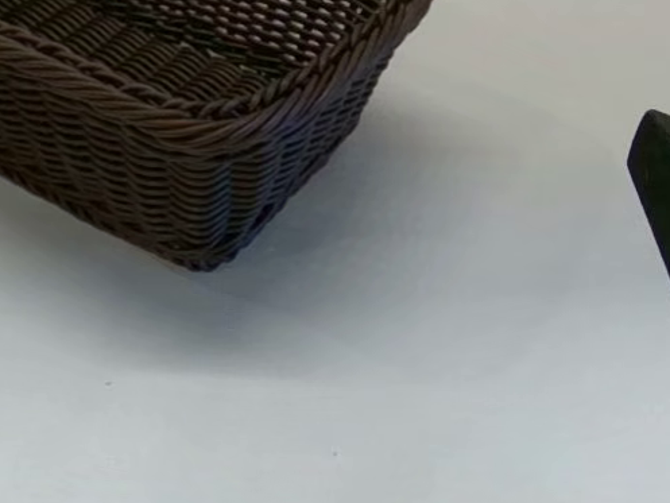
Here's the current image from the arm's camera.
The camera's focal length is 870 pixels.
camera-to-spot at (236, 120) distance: 11.9 in
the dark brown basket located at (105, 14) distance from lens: 19.7 in
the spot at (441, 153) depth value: 18.2 in
